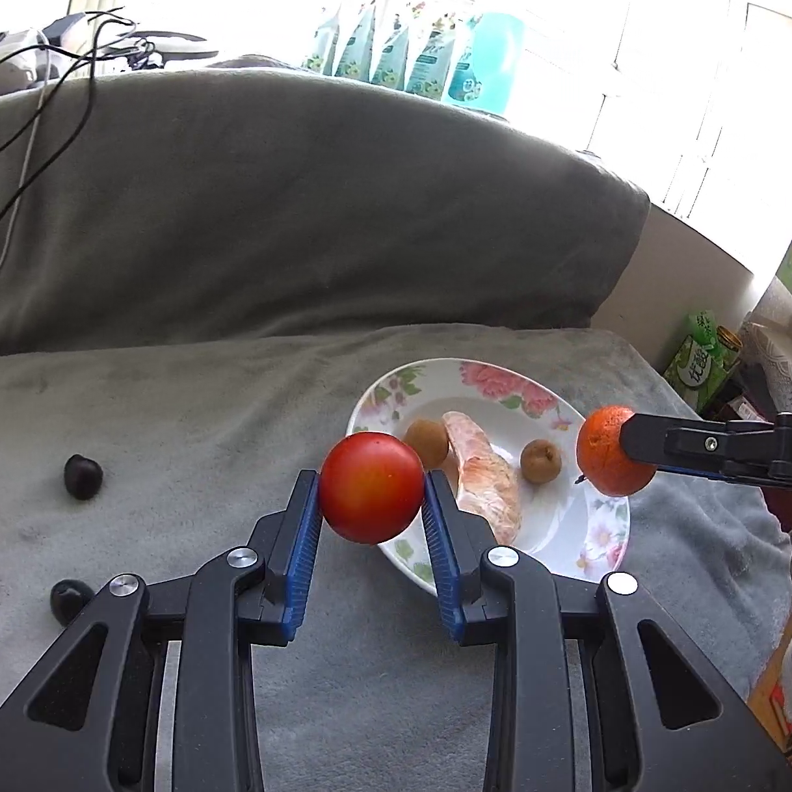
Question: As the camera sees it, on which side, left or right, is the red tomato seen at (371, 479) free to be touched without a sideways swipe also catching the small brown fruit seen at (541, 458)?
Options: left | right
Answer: left

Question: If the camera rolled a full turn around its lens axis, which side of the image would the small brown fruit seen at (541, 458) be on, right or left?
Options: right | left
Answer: right

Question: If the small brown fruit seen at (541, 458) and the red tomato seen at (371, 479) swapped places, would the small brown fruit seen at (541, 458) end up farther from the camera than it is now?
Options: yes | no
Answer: no

